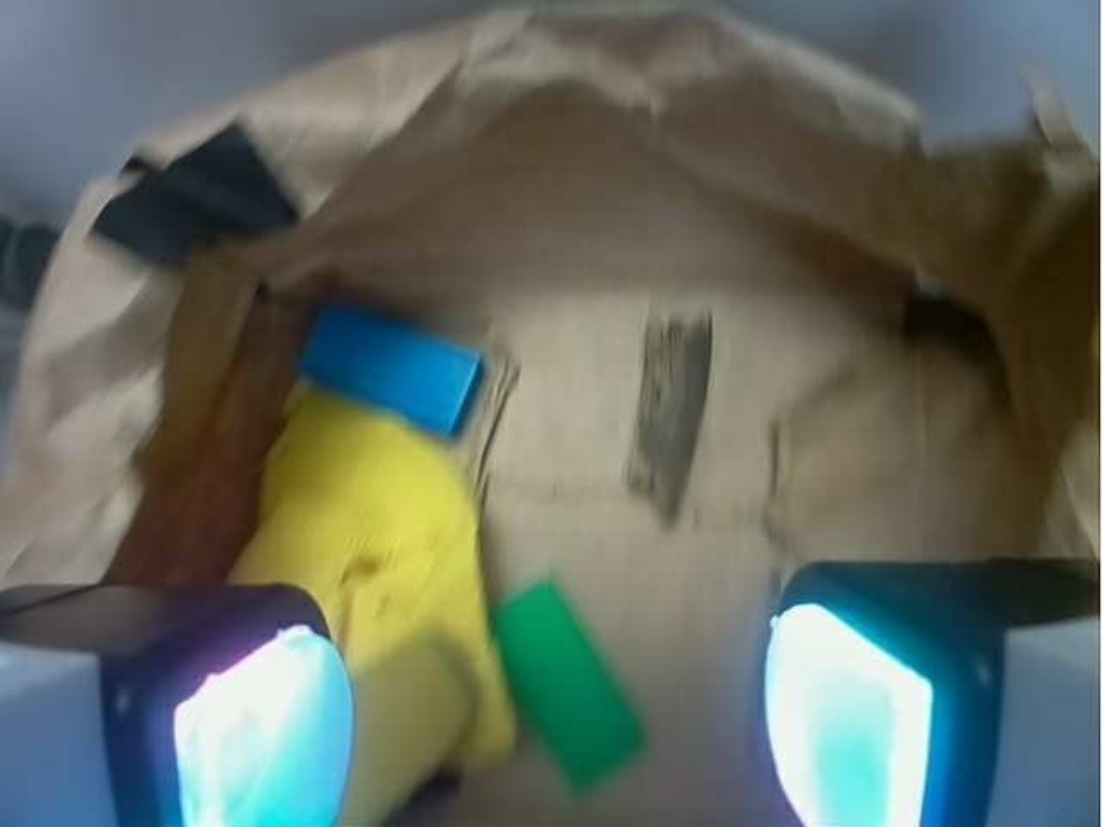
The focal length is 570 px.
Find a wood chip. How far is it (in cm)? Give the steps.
Location: (674, 410)
Opposite edges: (655, 511), (682, 319)
Span in pixels = sqrt((682 - 655)^2 + (511 - 319)^2) = 194 px
True span: about 6.7 cm
Depth = focal length * true span / span in pixels = 570 * 6.7 / 194 = 19.7 cm
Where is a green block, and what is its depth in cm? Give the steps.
Location: (569, 684)
Opposite edges: (507, 598), (613, 771)
Span in pixels = sqrt((613 - 507)^2 + (771 - 598)^2) = 203 px
True span: about 6.3 cm
Depth = focal length * true span / span in pixels = 570 * 6.3 / 203 = 17.7 cm
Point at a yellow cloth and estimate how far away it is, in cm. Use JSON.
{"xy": [362, 536], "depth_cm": 18.6}
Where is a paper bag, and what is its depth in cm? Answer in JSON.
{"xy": [689, 102], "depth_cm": 13.6}
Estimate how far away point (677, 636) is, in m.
0.191
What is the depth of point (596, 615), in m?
0.195
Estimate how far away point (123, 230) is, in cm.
10.8
